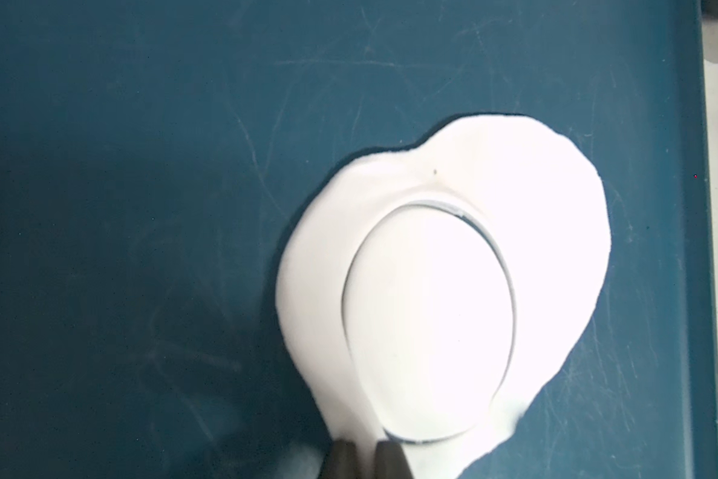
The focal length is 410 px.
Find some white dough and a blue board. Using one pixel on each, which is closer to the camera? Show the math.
White dough: pixel (435, 287), depth ≈ 12.3 cm
Blue board: pixel (153, 42), depth ≈ 9.6 cm
Comparison: 9.6 < 12.3
Closer to the camera: blue board
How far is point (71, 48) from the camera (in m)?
0.089
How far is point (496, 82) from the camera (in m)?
0.142
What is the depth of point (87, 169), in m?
0.090
